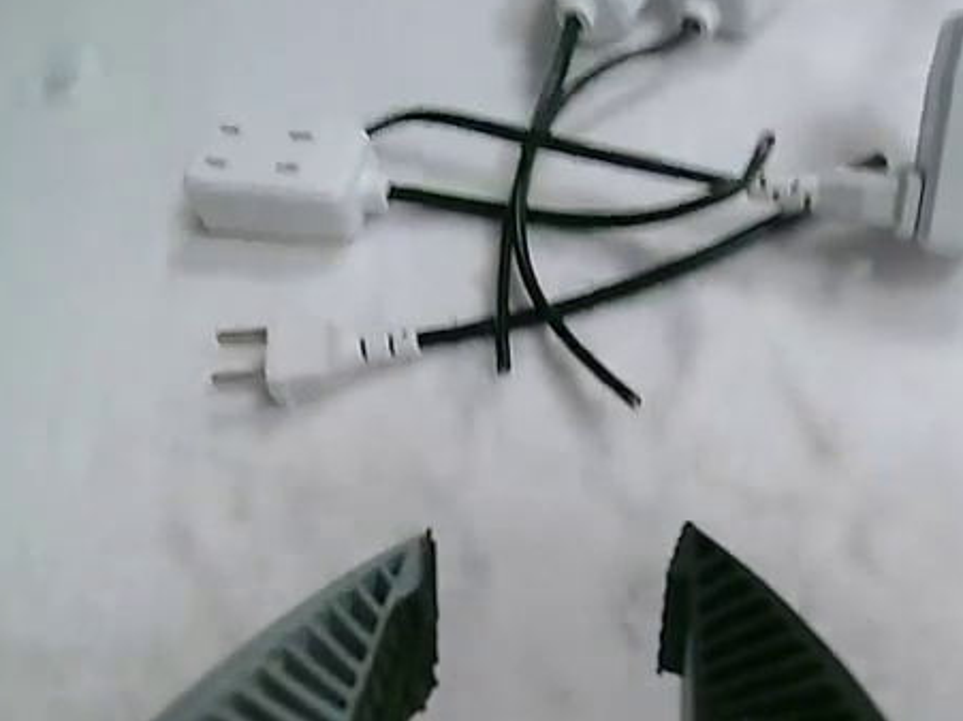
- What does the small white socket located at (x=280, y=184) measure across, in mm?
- about 30 millimeters
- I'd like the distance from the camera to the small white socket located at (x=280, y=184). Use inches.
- about 10.2 inches
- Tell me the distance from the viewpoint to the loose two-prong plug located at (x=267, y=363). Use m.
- about 0.237 meters
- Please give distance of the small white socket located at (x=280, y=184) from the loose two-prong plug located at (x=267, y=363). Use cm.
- about 5.3 centimeters
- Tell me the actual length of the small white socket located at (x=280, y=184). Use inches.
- about 2.2 inches
